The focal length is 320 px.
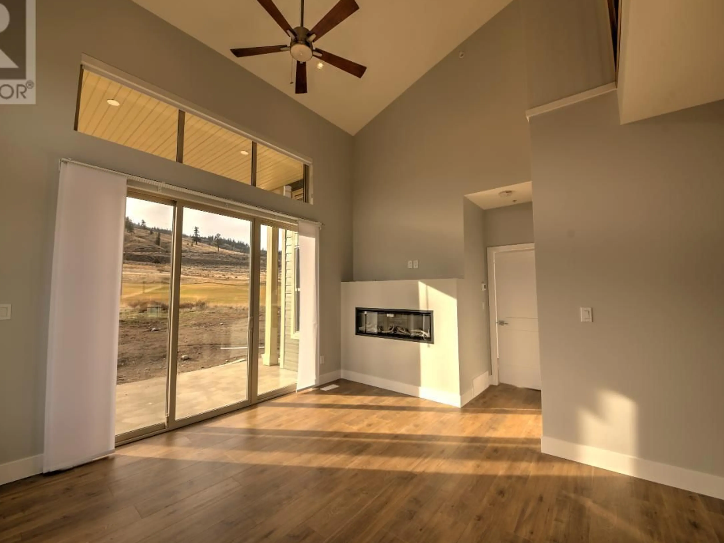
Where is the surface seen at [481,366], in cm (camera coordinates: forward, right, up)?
(469, 173, -138)

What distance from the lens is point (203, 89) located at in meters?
3.72

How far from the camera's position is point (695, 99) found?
2.26m

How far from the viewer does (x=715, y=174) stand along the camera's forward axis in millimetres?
2260

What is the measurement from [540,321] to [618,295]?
61 centimetres

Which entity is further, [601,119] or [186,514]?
[601,119]

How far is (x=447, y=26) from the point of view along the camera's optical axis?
13.8 ft

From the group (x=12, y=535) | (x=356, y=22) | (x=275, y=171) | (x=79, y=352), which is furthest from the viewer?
(x=275, y=171)

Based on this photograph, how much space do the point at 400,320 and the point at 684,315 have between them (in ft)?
9.83

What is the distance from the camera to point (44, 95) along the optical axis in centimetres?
267

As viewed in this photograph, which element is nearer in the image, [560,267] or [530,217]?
[560,267]

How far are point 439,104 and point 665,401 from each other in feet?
14.2

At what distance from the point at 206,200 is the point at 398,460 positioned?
3297 mm

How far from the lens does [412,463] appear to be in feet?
8.89

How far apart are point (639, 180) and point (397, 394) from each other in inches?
140

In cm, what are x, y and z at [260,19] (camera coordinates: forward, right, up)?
(356, -112, 278)

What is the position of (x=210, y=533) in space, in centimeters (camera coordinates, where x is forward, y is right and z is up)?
(193, -90, -156)

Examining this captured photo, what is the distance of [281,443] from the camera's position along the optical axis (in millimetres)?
3090

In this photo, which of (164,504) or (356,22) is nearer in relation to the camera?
(164,504)

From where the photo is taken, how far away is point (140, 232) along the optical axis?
3.24 metres

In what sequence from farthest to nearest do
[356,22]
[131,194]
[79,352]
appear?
[356,22]
[131,194]
[79,352]

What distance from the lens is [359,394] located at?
451 centimetres

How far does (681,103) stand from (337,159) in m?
4.27
